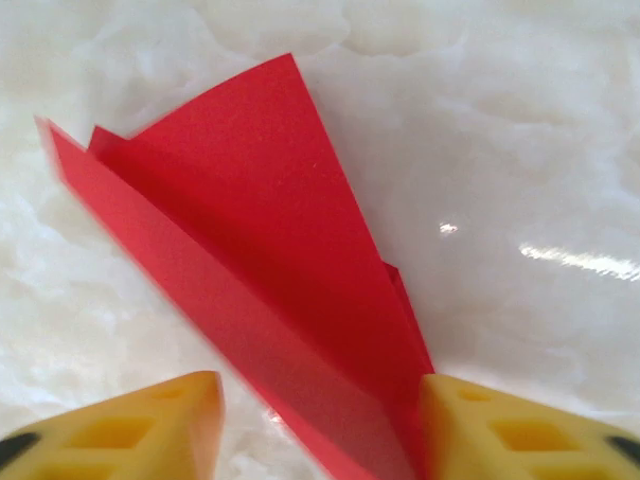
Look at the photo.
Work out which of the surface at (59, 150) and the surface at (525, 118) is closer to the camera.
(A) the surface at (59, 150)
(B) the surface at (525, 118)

B

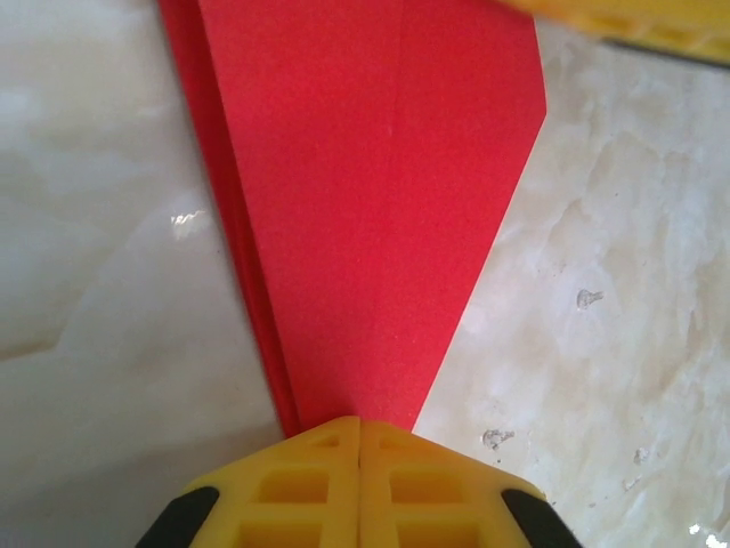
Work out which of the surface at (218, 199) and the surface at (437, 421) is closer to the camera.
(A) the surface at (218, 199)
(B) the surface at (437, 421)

A

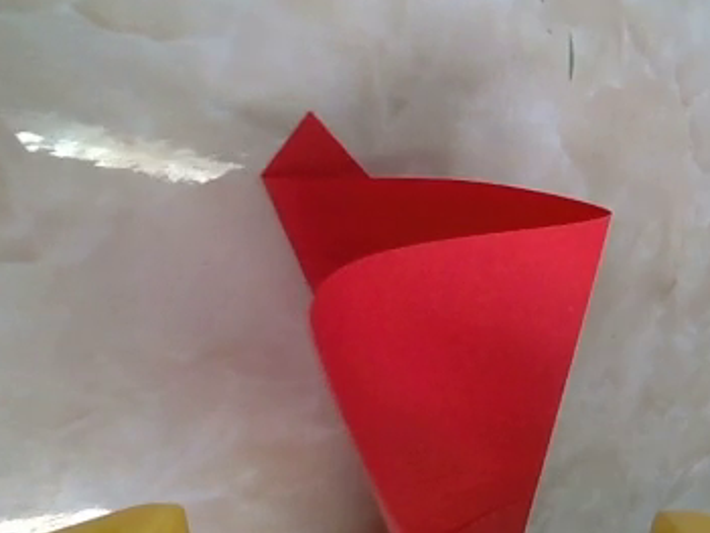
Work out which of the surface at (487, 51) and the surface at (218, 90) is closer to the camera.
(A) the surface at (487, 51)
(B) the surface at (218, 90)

B

